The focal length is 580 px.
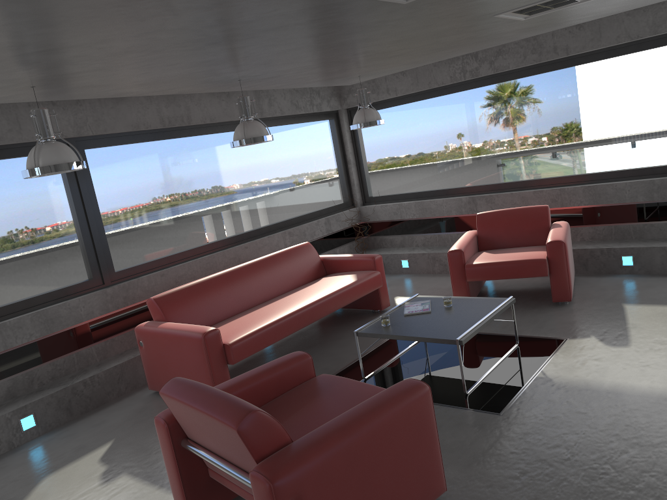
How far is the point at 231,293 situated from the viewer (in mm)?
5823

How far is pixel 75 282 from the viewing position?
5627 millimetres

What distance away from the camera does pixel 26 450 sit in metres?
4.64

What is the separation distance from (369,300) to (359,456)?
401 centimetres

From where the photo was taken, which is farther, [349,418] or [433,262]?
[433,262]

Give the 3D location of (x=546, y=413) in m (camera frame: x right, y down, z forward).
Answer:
(1.38, 1.06, 3.75)

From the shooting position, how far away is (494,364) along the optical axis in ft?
15.2

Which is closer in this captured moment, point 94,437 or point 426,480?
point 426,480

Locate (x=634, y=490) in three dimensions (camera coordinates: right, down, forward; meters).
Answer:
(1.50, 1.20, 2.87)

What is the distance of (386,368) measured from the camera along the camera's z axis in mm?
4974

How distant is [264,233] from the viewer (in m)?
7.51

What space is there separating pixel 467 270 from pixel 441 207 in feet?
7.31

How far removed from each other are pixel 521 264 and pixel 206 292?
311 centimetres

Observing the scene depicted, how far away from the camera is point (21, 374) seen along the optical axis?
508 centimetres

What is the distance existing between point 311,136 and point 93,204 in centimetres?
354

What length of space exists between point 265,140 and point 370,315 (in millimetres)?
2504

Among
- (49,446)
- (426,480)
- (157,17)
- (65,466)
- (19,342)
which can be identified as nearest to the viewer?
(157,17)

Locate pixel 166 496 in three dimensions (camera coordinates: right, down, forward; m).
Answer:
(-1.04, 1.53, 3.59)

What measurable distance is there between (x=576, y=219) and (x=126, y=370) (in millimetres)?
5319

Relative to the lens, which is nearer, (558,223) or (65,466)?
(65,466)

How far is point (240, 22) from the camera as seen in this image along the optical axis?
302 centimetres

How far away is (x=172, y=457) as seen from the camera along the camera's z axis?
10.2 feet

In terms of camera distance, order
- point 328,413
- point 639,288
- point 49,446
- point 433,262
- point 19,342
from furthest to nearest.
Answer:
point 433,262 > point 639,288 > point 19,342 > point 49,446 > point 328,413
